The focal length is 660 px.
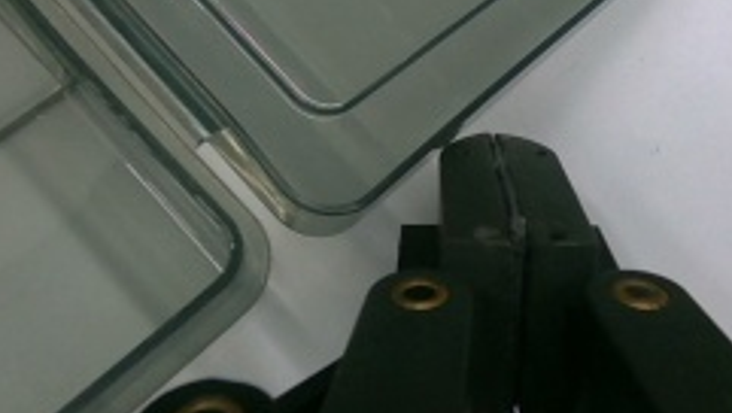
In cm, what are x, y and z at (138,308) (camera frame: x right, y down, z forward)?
(-3.5, 1.5, 10.7)

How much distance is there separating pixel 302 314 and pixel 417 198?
2.7 centimetres

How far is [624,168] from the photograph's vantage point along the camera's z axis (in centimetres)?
11.9

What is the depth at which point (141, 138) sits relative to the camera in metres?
0.113

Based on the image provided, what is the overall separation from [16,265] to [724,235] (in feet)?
0.394

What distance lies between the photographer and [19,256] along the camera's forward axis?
0.108 metres

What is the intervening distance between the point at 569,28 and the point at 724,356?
0.253ft

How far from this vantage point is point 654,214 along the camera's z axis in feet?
0.386

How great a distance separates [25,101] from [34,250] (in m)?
0.025

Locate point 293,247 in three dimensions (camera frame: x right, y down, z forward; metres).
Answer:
(-0.012, 0.007, 0.112)

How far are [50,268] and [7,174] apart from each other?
0.017 m

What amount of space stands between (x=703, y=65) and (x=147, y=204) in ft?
0.353

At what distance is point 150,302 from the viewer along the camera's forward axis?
0.108 metres

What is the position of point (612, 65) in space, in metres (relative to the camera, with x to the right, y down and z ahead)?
(0.048, -0.028, 0.124)

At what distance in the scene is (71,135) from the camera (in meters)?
0.112

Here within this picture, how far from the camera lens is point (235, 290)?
4.26 inches

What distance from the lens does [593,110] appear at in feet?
0.399

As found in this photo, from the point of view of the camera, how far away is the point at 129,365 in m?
0.105
